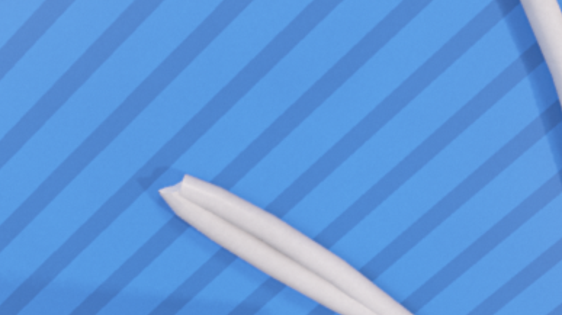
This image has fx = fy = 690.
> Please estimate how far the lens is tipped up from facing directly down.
11°
